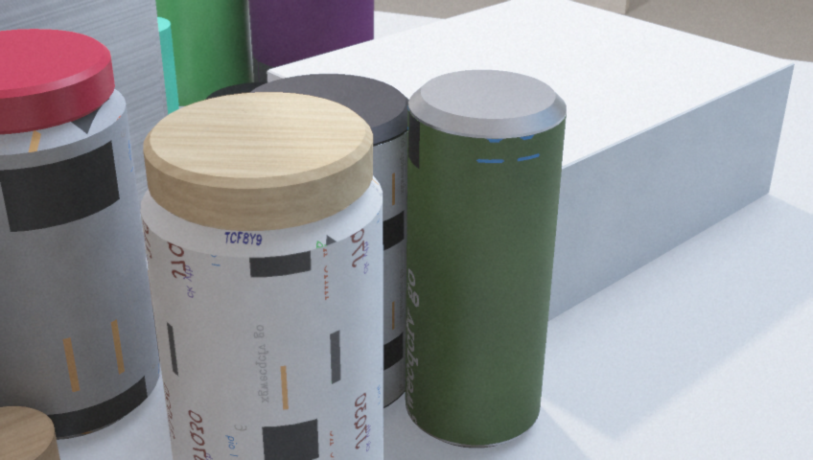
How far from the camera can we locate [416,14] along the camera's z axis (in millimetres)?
3822

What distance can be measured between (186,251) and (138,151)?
0.779ft

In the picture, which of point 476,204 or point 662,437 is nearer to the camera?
point 476,204

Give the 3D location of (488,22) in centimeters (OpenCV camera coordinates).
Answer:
(4.7, -12.0, 59.8)

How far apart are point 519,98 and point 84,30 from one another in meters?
0.205

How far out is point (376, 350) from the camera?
30.2 cm

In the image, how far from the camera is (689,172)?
0.506 metres

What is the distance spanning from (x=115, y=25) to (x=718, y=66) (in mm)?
301

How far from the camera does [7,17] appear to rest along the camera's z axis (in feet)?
1.335

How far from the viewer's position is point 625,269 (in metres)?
0.497

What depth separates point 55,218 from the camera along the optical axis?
34.5 cm

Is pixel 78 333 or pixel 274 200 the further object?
pixel 78 333

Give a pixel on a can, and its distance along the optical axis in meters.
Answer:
[480,252], 0.345 meters

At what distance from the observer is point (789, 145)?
2.097ft

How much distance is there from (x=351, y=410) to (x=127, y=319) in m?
0.123

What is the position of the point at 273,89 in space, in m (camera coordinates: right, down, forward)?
(-0.049, -0.051, 0.379)

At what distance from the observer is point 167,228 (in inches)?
10.59

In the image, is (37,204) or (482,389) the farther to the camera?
(482,389)
